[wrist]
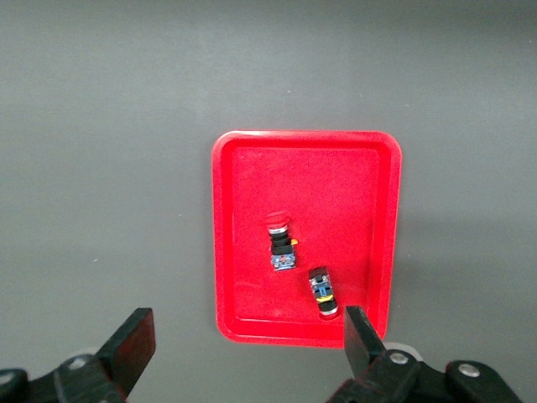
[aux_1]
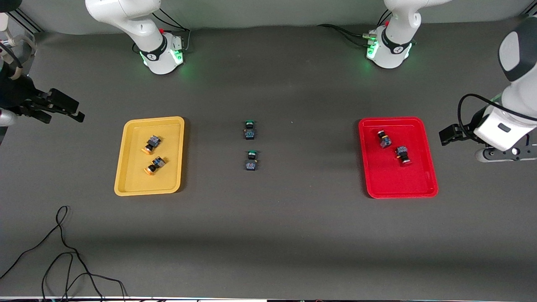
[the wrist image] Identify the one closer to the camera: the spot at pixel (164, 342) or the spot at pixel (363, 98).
The spot at pixel (363, 98)
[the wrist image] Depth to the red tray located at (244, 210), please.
504 millimetres
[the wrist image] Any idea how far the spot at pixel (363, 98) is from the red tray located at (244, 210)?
239 millimetres
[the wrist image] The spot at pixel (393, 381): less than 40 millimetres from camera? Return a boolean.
False
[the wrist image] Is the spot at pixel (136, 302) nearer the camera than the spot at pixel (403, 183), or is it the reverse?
The spot at pixel (403, 183)
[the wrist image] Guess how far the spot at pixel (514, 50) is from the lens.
434 millimetres
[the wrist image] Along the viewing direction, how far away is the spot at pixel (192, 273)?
533 millimetres
